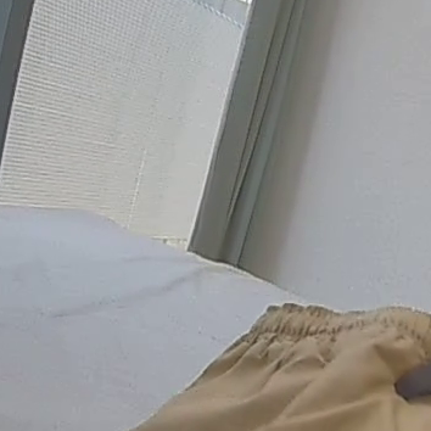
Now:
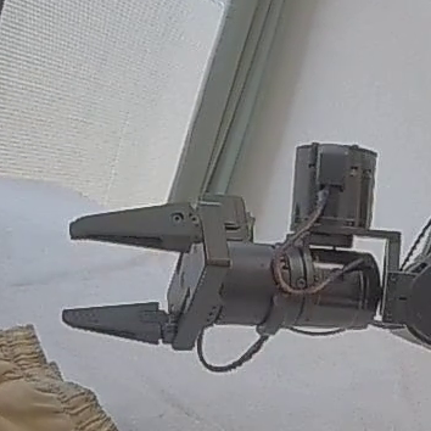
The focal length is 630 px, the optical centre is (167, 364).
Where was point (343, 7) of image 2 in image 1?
[360, 22]
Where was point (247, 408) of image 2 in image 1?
out of view
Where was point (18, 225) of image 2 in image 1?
[54, 255]
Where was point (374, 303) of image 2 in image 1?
moved
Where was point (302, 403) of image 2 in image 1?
hidden
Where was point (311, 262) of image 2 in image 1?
moved
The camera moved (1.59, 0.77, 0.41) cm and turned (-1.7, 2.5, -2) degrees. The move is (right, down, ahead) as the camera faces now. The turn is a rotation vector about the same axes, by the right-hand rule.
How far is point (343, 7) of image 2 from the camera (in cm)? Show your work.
Match in image 1: (360, 22)
Lens distortion: too large to triangulate
Depth ≈ 189.8 cm
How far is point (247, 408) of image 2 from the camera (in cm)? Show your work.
Match in image 1: out of view, so can't triangulate
Depth ≈ 64.1 cm
